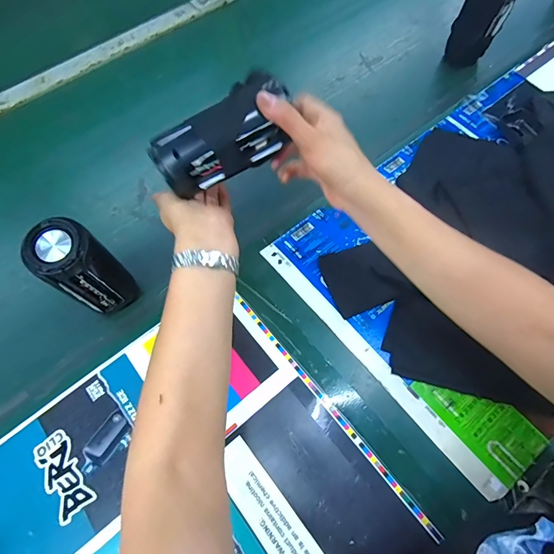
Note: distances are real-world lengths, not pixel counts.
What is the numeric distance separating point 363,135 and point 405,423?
1.417 feet

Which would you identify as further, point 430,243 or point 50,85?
point 50,85

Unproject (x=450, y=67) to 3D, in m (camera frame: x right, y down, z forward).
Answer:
(0.302, -0.366, 0.640)

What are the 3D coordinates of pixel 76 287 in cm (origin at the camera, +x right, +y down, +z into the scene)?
(-21.3, 1.2, 39.1)

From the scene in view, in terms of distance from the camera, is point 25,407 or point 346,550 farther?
point 25,407

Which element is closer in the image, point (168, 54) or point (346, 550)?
point (346, 550)

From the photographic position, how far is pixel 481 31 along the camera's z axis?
22.93 inches

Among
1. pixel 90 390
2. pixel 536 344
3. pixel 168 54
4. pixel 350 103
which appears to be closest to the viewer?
pixel 536 344

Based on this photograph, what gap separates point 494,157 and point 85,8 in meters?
1.03

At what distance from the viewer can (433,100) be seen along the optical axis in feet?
1.96

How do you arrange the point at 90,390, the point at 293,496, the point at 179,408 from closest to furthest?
1. the point at 179,408
2. the point at 293,496
3. the point at 90,390

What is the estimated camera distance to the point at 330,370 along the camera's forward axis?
1.368 feet

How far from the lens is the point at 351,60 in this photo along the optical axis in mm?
651

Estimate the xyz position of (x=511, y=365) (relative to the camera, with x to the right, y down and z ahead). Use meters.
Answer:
(0.221, 0.083, 0.346)

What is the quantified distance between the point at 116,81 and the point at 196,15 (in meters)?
0.21

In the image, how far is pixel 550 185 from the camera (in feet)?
1.38

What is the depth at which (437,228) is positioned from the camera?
13.33 inches

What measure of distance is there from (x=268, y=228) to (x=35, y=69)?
0.91m

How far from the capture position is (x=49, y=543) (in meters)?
0.35

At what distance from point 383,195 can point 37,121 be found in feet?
1.96

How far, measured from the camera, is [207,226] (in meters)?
0.35

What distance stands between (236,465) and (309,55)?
2.138 feet

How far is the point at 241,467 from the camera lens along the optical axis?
0.38 metres
